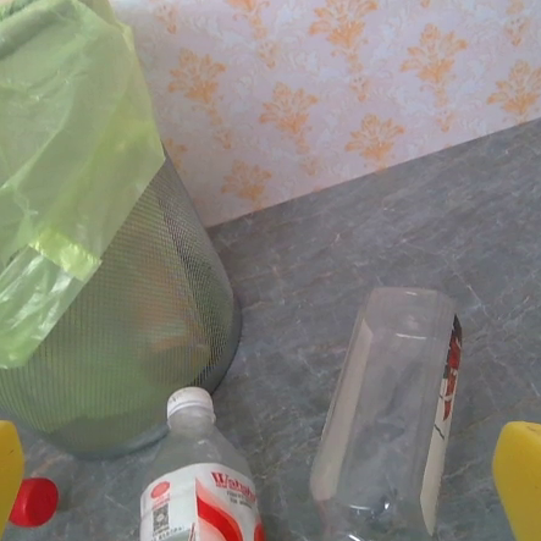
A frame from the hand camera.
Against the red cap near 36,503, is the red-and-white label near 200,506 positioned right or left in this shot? right
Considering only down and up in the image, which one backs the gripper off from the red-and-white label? up
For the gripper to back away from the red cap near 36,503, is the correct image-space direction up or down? up
